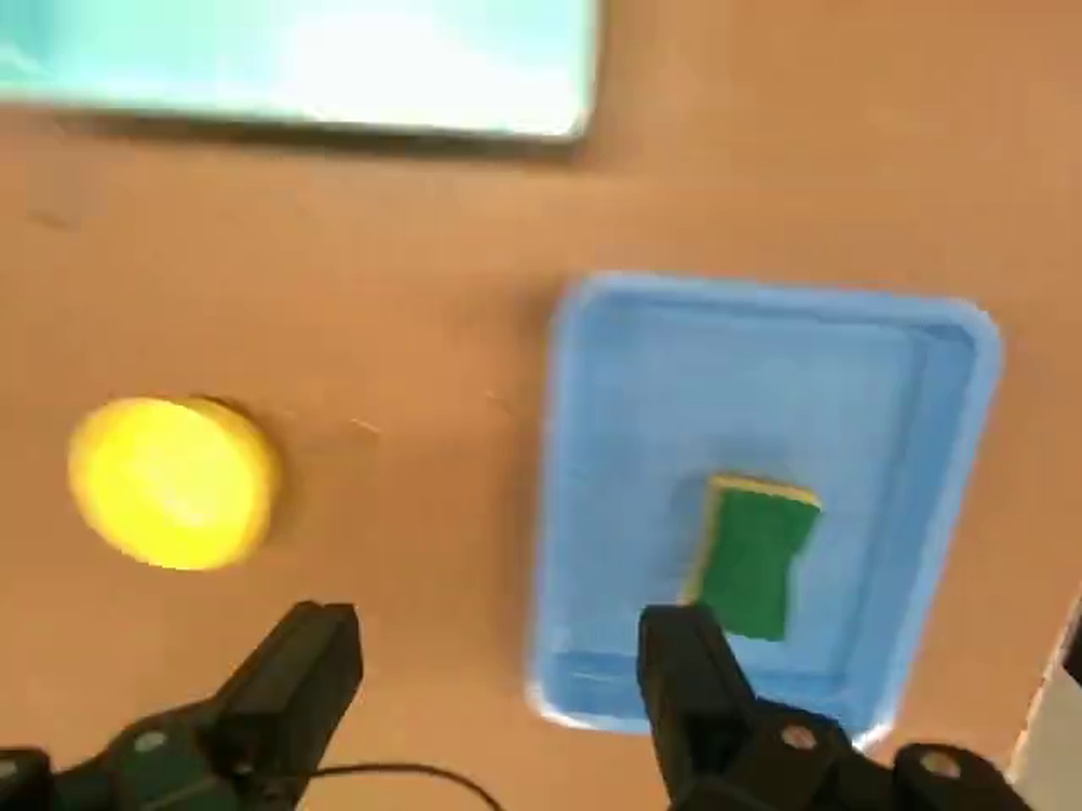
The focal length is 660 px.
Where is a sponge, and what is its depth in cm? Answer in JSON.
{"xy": [753, 548], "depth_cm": 42.4}
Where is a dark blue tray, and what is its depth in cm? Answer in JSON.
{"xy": [592, 509], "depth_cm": 45.3}
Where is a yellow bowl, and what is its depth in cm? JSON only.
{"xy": [171, 482], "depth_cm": 44.7}
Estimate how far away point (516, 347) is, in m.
0.422
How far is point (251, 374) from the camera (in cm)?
43.9
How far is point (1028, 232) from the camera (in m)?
0.381
